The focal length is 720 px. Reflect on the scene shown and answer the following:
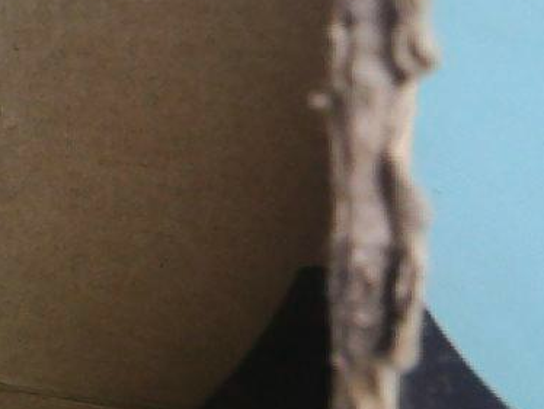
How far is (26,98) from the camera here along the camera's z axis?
17.0 cm

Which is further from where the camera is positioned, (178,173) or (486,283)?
(486,283)

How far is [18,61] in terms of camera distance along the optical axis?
168 millimetres

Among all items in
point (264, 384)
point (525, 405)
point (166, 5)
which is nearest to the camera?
point (264, 384)

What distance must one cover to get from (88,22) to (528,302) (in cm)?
36.7

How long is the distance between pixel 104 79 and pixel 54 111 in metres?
0.014

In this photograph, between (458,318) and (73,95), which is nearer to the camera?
(73,95)

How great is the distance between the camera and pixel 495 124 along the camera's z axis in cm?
47.8

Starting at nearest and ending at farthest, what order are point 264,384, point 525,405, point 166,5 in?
1. point 264,384
2. point 166,5
3. point 525,405

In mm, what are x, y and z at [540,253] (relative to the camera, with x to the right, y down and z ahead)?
(174, 33, 460)

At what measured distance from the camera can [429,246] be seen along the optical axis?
45.2 cm

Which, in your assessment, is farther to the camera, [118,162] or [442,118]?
[442,118]

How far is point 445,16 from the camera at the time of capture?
0.493m

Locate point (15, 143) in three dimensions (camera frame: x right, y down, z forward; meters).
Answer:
(-0.059, -0.014, 0.172)

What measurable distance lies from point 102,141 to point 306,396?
0.104 m

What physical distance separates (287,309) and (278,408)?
24mm

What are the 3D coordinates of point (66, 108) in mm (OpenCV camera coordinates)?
(-47, -22, 170)

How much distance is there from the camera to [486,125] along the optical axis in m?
0.477

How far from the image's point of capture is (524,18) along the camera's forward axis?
50.2 centimetres

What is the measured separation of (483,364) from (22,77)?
35.2cm

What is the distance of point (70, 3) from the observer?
0.538 ft

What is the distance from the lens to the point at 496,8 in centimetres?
50.1
